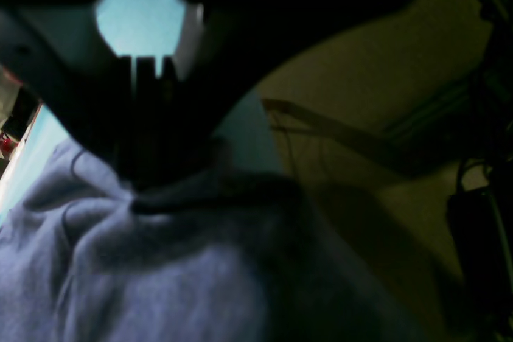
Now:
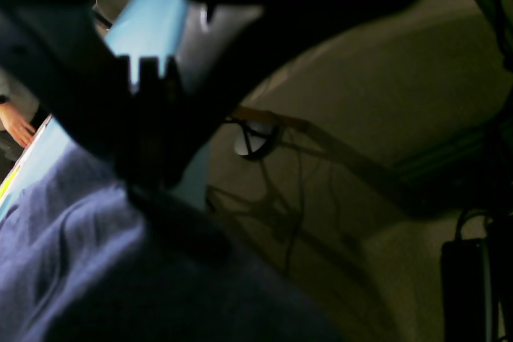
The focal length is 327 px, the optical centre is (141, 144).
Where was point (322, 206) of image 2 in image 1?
[318, 182]
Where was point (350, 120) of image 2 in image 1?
[330, 94]
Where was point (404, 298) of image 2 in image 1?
[418, 259]
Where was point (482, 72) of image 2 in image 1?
[453, 28]
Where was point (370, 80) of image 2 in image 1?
[342, 52]
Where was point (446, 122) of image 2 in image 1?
[426, 81]
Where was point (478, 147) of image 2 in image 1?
[462, 100]
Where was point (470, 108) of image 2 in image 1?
[447, 64]
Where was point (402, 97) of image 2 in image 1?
[377, 64]
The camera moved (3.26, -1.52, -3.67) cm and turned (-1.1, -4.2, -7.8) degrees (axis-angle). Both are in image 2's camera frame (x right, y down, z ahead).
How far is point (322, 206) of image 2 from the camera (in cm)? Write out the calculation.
In image 1: (318, 182)
Lens distortion: small
Corrected for the turn = (318, 182) rotated by (1.1, 4.2, 7.8) degrees = (343, 203)
Disparity in x = 343 − 322 = 21 px
Pixels from centre = 343 − 141 = 202 px
Depth = (focal length × move right − pixels from centre × move ahead) / disparity = (327 × 3.26 − 202 × (-3.67)) / 21 = (1066.02 − (-741.34)) / 21 = 1807.36 / 21 = 86.1 cm
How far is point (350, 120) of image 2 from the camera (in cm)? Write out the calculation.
In image 1: (330, 94)
Lens distortion: small
Corrected for the turn = (330, 94) rotated by (1.1, 4.2, 7.8) degrees = (370, 114)
Disparity in x = 370 − 350 = 20 px
Pixels from centre = 370 − 141 = 229 px
Depth = (focal length × move right − pixels from centre × move ahead) / disparity = (327 × 3.26 − 229 × (-3.67)) / 20 = (1066.02 − (-840.43)) / 20 = 1906.45 / 20 = 95.3 cm
